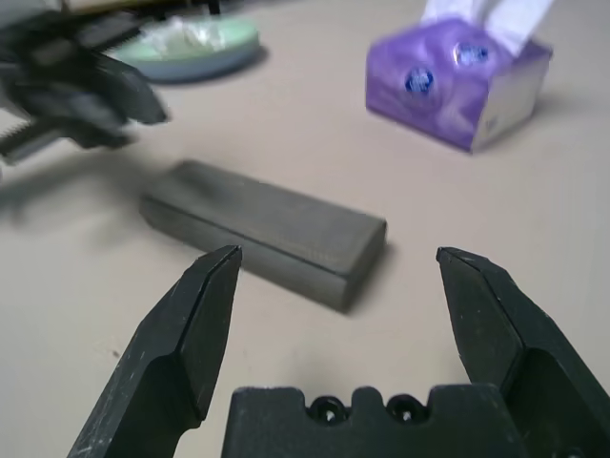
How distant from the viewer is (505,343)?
0.083m

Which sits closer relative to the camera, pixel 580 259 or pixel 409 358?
pixel 409 358

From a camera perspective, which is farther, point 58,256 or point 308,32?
point 308,32

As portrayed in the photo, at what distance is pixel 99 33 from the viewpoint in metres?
0.205

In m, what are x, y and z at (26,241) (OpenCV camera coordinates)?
(-0.184, 0.009, 0.248)

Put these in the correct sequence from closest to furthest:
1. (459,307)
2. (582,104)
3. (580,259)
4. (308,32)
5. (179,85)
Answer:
(459,307), (580,259), (582,104), (179,85), (308,32)

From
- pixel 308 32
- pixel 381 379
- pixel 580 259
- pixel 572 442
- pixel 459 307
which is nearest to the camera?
pixel 572 442

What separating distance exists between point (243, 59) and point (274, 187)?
34.2 centimetres

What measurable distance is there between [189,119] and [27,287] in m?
0.219

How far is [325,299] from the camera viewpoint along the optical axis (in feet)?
0.640

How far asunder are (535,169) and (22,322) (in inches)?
13.63

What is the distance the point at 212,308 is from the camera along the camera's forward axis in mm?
98

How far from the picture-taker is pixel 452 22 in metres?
0.299

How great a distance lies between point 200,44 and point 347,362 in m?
0.438

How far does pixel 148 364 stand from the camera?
73 millimetres

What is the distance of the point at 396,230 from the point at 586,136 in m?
0.204

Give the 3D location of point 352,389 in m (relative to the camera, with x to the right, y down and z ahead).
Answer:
(0.022, 0.070, 0.162)

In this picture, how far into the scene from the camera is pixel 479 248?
22.0 cm

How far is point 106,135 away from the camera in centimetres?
23.5

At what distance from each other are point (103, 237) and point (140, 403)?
0.677ft

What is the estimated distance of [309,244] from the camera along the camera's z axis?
0.640ft

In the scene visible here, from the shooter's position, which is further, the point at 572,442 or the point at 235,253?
the point at 235,253

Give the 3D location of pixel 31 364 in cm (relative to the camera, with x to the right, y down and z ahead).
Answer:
(-13.0, 6.6, 17.8)
